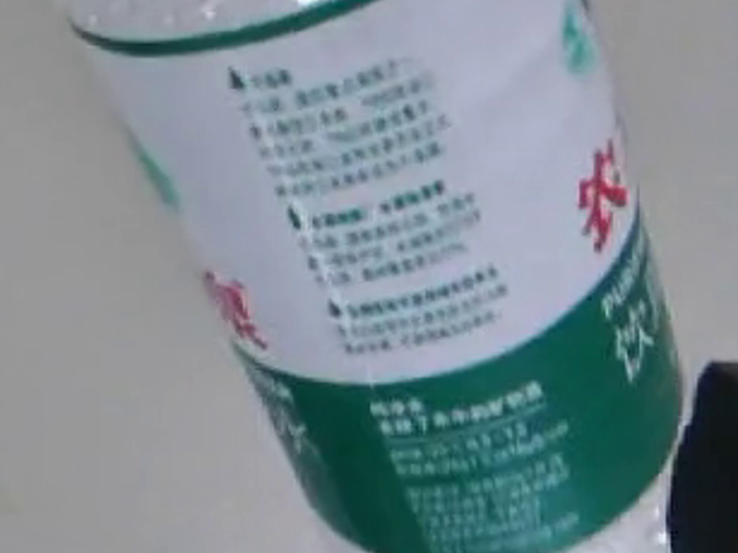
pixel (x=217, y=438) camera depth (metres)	0.23
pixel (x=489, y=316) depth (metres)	0.15
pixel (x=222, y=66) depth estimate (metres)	0.13
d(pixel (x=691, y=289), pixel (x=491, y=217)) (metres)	0.11
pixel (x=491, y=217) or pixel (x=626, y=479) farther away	pixel (x=626, y=479)
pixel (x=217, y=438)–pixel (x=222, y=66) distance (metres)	0.12
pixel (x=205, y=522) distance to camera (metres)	0.24
